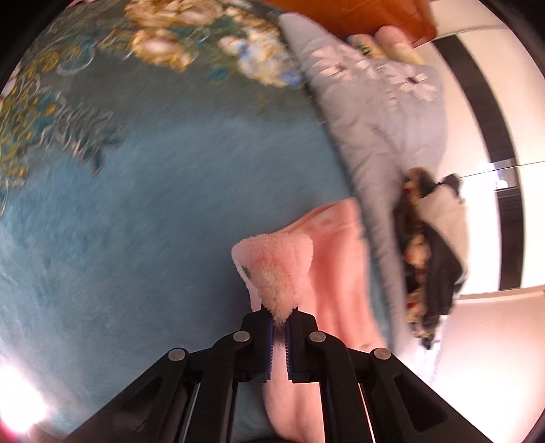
Taking 3.9 inches as the threshold, is the blanket at pixel column 135, row 204 beyond it from the camera? Return a boolean.
Answer:
True
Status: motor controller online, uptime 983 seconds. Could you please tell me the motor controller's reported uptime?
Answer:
The reported uptime is 983 seconds.
Which is at a greater distance from the camera, the point at column 451, row 182 or the point at column 255, row 414? Tell me briefly.
Answer:
the point at column 451, row 182
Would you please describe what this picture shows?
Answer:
A black gripper is pinching a soft pink cloth above a blue floral fabric, with a grey flowered cushion and a pile of clothes nearby.
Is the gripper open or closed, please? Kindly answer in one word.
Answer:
Closed
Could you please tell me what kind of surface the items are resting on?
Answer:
They are resting on a blue fabric surface with a floral pattern, which looks like a bed covering.
